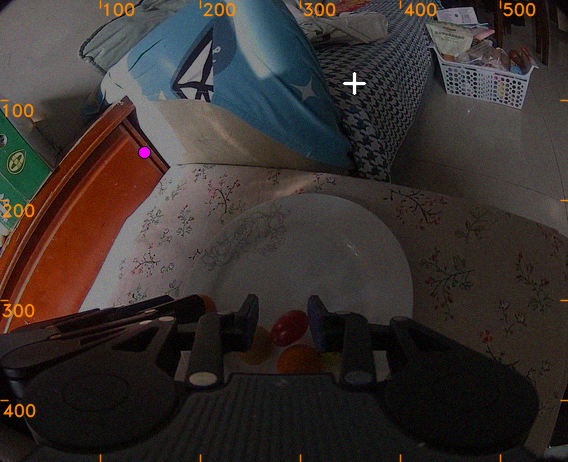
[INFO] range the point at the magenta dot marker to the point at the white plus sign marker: 366 millimetres
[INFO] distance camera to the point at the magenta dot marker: 409 millimetres
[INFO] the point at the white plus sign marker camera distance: 326 millimetres
